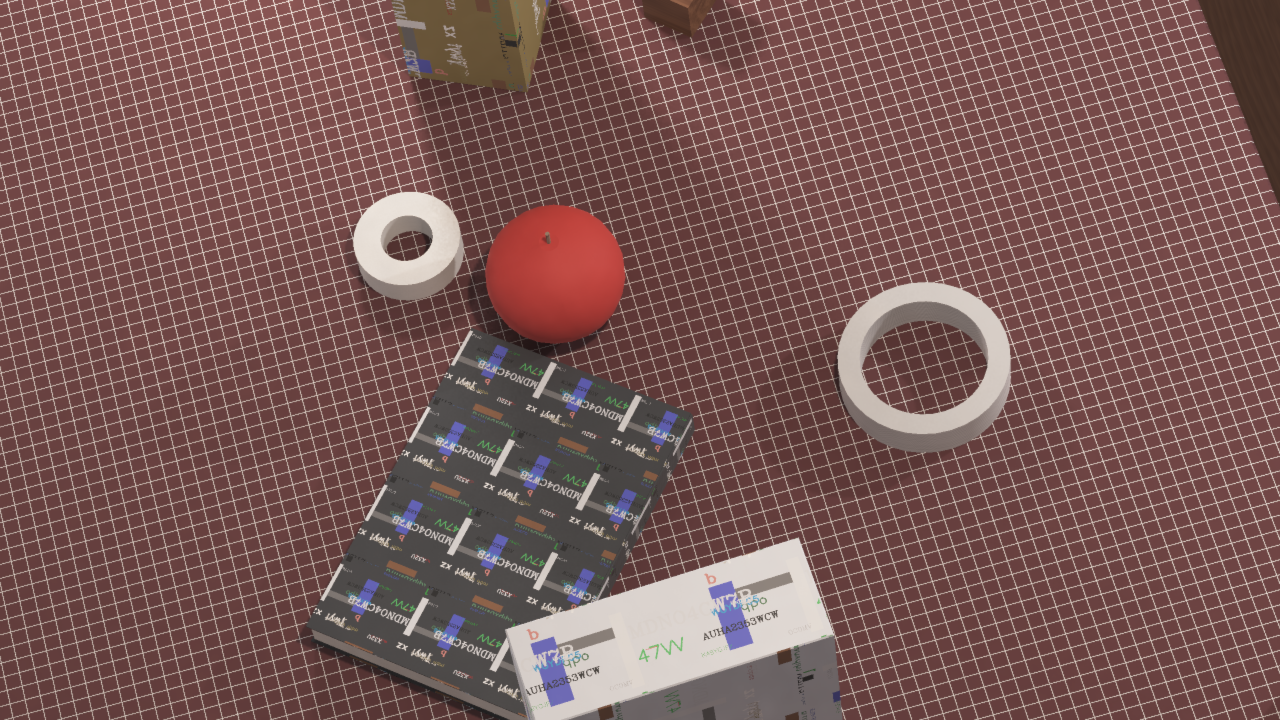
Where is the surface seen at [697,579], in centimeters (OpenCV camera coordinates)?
(3.0, 11.6, 231.1)

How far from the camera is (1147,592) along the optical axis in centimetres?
251.7

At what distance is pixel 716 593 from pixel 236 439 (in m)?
0.42

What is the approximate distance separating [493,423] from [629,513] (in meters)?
0.10

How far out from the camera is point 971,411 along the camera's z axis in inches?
100.58

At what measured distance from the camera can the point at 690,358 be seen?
8.576 feet

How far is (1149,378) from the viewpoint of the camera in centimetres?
258.3

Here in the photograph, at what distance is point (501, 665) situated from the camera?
98.60 inches

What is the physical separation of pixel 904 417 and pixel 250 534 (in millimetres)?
393

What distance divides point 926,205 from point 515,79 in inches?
10.56

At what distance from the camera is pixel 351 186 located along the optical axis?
105.93 inches

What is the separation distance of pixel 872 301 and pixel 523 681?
1.368 feet

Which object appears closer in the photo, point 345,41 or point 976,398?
point 976,398

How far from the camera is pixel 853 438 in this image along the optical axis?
2.58 m

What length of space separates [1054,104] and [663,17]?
0.25 meters

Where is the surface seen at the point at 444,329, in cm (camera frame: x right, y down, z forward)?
(-11.8, -1.8, 263.7)

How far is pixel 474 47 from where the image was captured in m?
2.68

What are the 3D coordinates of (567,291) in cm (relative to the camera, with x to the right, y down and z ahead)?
(-4.3, -4.0, 256.6)

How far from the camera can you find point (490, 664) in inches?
98.64
